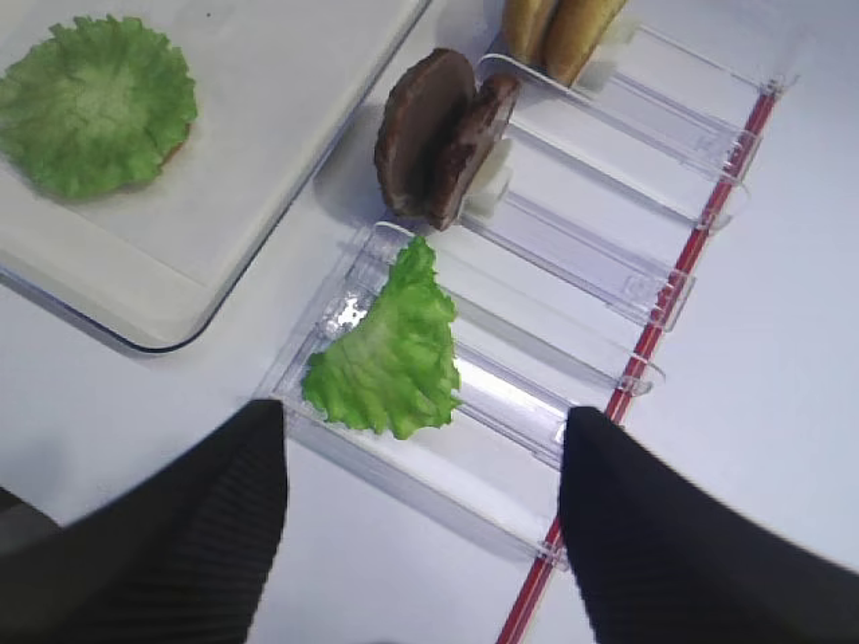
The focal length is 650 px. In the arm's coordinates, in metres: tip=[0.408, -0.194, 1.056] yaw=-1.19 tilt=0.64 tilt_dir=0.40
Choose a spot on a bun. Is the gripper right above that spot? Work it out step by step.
Bun: pixel (580, 23)
Going straight down, the gripper lands at: (432, 461)
Gap right in the picture ~ 0.077 m
Gap up in the picture ~ 0.228 m
Picture right, in the arm's axes = (cos(yaw), sin(yaw)) = (cos(-1.19), sin(-1.19)) = (0.372, -0.928)
Picture up, in the arm's axes = (-sin(yaw), cos(yaw)) = (0.928, 0.372)
Move = gap right * picture right + gap up * picture up = 0.077 * (0.372, -0.928) + 0.228 * (0.928, 0.372) = (0.240, 0.013) m
Target = tip + move = (0.408, -0.194) + (0.240, 0.013) = (0.648, -0.181) m
Distance to move = sqrt(0.240**2 + 0.013**2) = 0.240 m
Lined up (within 0.02 m)? 0.240 >= 0.02, so no
